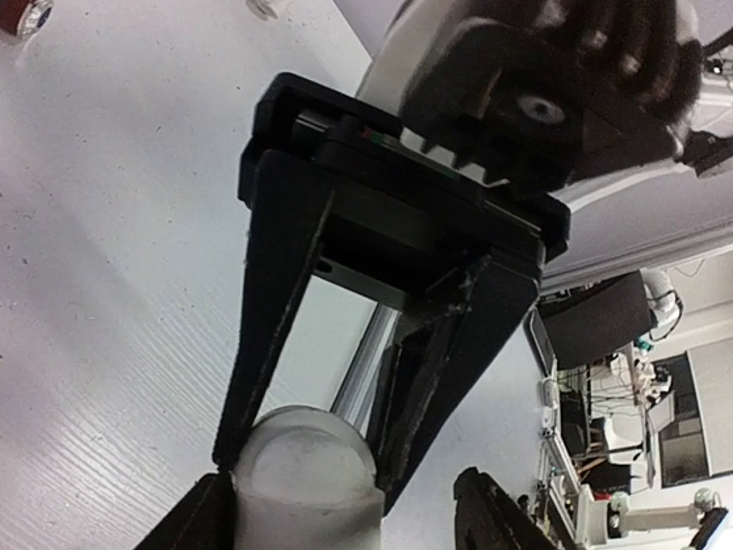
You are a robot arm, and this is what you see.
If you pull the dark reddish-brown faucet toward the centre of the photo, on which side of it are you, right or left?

right

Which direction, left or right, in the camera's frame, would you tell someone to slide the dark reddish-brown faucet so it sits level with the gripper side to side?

right

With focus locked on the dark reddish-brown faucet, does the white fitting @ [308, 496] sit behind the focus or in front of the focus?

in front of the focus

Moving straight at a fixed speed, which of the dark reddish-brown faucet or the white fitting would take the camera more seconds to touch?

the dark reddish-brown faucet

